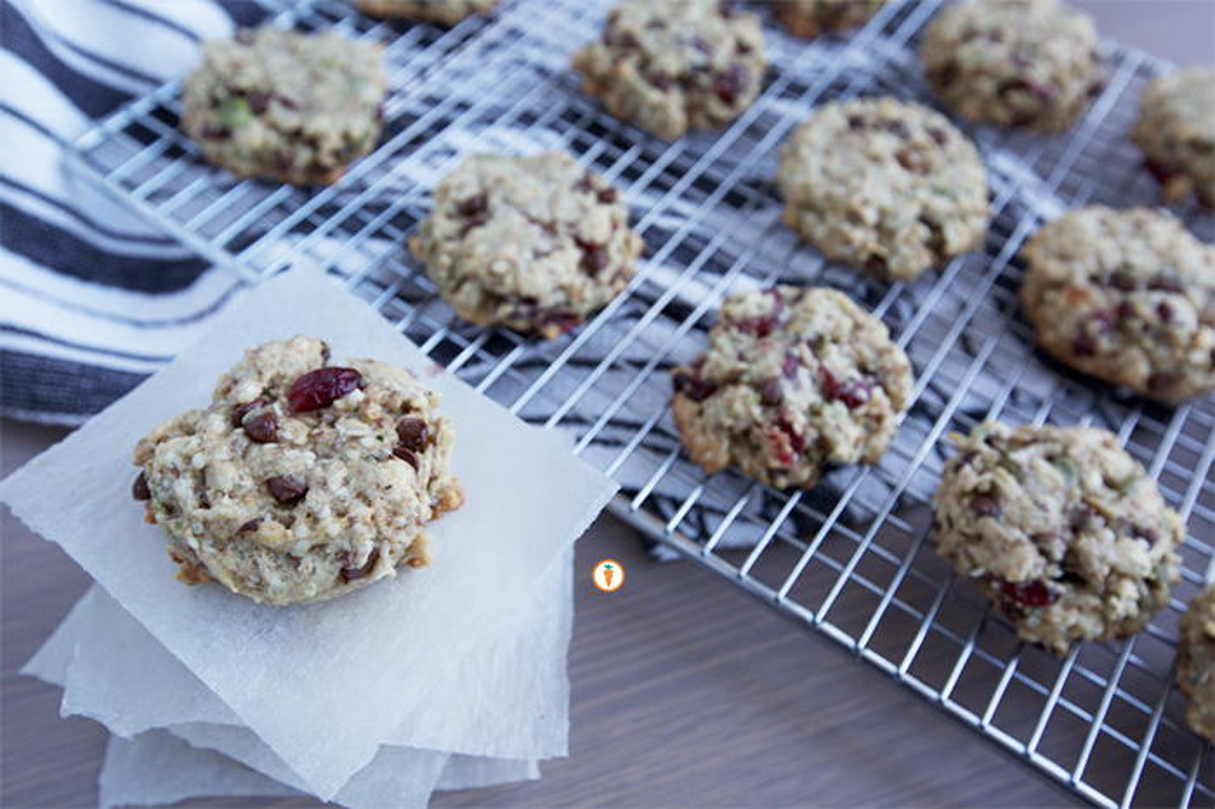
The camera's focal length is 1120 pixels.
Input: From the camera, how far is the oatmeal cookie at 299,476?
(a) 55 inches (b) 8 inches (c) 16 inches (d) 29 inches
Output: (b)
Input: How far into the scene is the dried cranberry at 321,388, counting from the camera?
(a) 20 inches (b) 9 inches (c) 13 inches (d) 30 inches
Output: (b)
